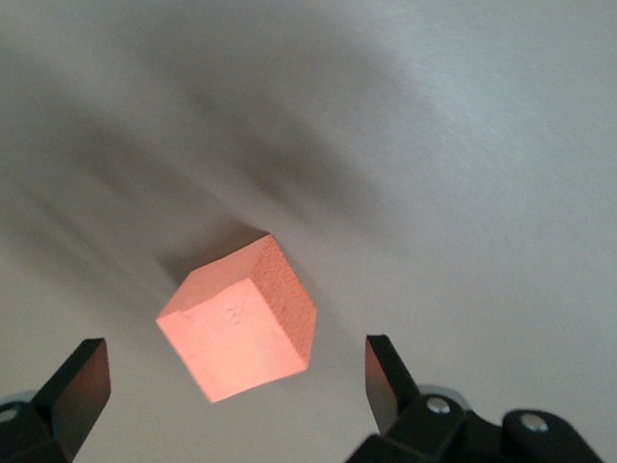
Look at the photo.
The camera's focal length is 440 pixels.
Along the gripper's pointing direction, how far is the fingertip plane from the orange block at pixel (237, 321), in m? 0.061
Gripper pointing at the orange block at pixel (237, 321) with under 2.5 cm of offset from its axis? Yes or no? yes
